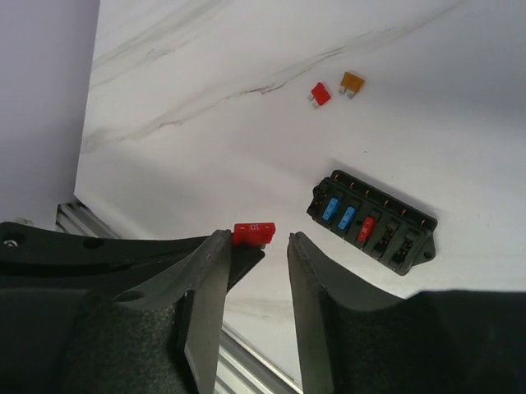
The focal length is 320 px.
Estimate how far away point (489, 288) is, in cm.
23.2
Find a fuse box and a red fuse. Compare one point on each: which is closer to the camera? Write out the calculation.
Fuse box: at (391, 231), depth ≈ 24.3 cm
Red fuse: at (255, 234), depth ≈ 14.6 cm
Comparison: 14.6 < 24.3
Closer to the camera: red fuse
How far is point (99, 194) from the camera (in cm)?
56.1
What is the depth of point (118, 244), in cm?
15.1
